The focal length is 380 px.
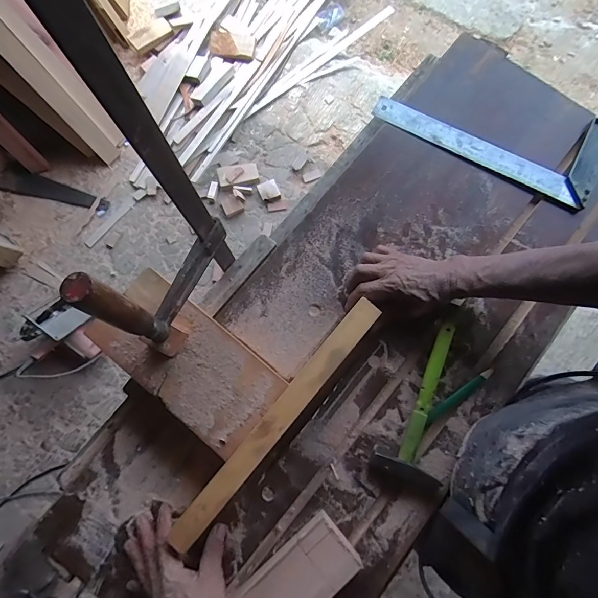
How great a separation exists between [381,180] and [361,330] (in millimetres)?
251

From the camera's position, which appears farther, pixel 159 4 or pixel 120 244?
pixel 159 4

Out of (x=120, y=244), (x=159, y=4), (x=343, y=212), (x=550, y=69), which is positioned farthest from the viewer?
(x=550, y=69)

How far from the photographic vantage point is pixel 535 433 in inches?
16.03

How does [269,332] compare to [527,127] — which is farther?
[527,127]

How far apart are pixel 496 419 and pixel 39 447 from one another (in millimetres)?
1418

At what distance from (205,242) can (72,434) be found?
1.17 m

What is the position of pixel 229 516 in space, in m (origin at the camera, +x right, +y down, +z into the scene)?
(-0.090, 0.283, 0.491)

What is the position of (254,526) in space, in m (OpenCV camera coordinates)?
(-0.058, 0.294, 0.488)

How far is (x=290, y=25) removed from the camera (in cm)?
156.6

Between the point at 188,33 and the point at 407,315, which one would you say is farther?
the point at 188,33

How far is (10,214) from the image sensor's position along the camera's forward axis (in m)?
1.40

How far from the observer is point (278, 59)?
152.4cm

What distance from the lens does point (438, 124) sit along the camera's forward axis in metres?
0.61

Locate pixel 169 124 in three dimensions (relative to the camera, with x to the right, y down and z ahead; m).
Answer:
(-0.496, -0.670, 1.455)

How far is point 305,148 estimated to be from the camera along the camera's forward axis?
148.1cm

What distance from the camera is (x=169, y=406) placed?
0.47 m

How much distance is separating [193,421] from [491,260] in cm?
42.6

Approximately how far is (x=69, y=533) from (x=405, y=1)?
2.19m

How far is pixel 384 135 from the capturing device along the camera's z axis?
60.4 cm

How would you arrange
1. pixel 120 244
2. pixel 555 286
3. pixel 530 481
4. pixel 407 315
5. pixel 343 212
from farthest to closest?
pixel 120 244 > pixel 343 212 > pixel 407 315 > pixel 555 286 > pixel 530 481

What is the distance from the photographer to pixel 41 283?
1.37m

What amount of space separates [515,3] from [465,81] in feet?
6.12
